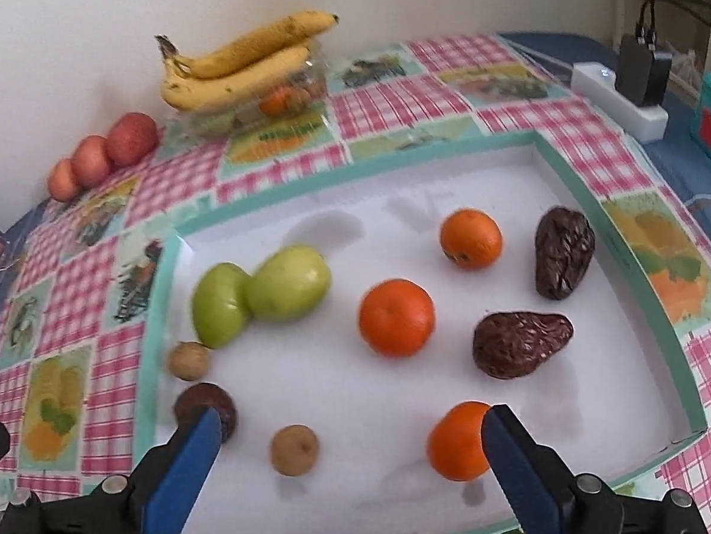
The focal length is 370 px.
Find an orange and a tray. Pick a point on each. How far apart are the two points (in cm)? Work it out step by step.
Orange: pixel (398, 316), depth ≈ 17.0 cm
Tray: pixel (616, 401), depth ≈ 14.9 cm
Offset across the image ≈ 12.5 cm
Depth offset = 17.0 − 14.9 = 2.1 cm
Distance = √(offset across the image² + depth offset²) = √(12.5² + 2.1²) = 12.7 cm
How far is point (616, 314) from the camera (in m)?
0.170
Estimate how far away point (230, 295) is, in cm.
20.4
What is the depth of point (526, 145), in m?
0.230
